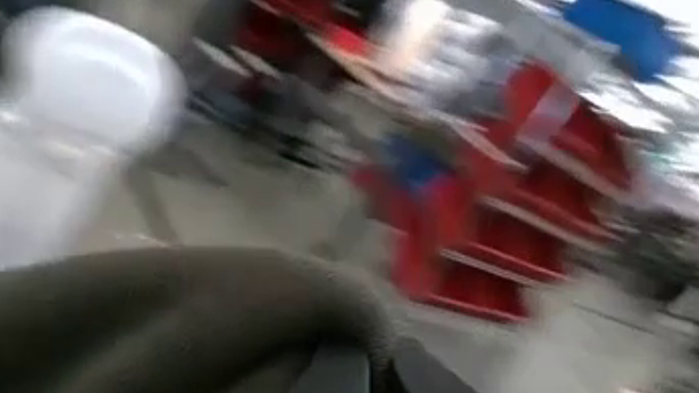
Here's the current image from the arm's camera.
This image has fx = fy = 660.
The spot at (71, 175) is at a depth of 1941mm.
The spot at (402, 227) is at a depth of 3458mm.
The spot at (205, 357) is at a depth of 104mm.
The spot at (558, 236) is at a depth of 3406mm.
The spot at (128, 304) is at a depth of 111mm.
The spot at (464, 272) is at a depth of 3333mm.
